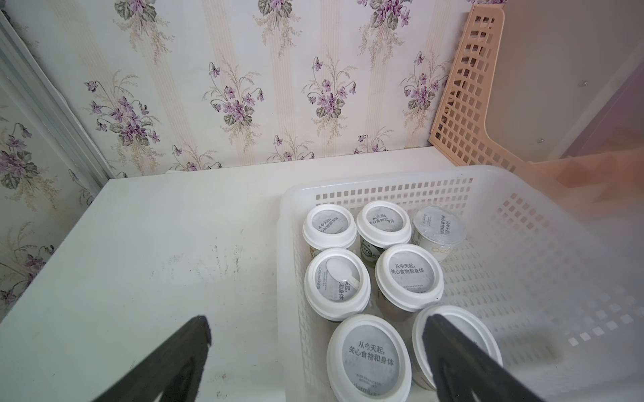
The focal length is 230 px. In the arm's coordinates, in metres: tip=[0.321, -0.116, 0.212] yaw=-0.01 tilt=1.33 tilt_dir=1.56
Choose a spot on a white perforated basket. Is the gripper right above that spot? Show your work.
White perforated basket: at (533, 274)
Where the gripper would land: (317, 393)
Offset right in the picture: about 0.287 m
Offset up in the picture: about 0.127 m
Picture right, in the arm's axes = (cos(yaw), sin(yaw)) = (cos(-0.01), sin(-0.01)) = (1.000, -0.010)
Picture up, in the arm's axes = (-sin(yaw), cos(yaw)) = (0.010, 1.000)
Move = offset right * picture right + offset up * picture up = 0.287 * (1.000, -0.010) + 0.127 * (0.010, 1.000) = (0.288, 0.124) m
Goal = tip + move = (0.321, -0.116) + (0.288, 0.124) = (0.609, 0.008) m
Distance to move = sqrt(0.288^2 + 0.124^2) = 0.314 m
Lined up (within 0.02 m)? 0.314 >= 0.02, so no
